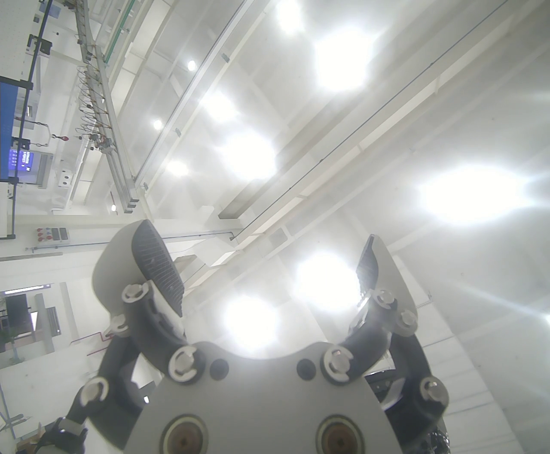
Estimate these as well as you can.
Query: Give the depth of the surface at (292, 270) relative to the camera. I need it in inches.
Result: The estimated depth of the surface at (292, 270) from the camera is 229.7 inches.
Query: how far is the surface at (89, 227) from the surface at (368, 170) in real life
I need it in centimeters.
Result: The surface at (368, 170) and the surface at (89, 227) sit about 574.4 centimeters from each other.
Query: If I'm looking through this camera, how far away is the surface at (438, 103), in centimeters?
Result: From the viewpoint of this photo, the surface at (438, 103) is 337.4 centimeters away.
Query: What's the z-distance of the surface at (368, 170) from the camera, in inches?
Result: Looking through the camera, the surface at (368, 170) is about 176.5 inches away.
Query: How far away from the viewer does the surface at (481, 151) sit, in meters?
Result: From the lens, the surface at (481, 151) is about 3.073 meters away.
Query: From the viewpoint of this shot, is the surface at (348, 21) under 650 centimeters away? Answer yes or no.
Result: Yes
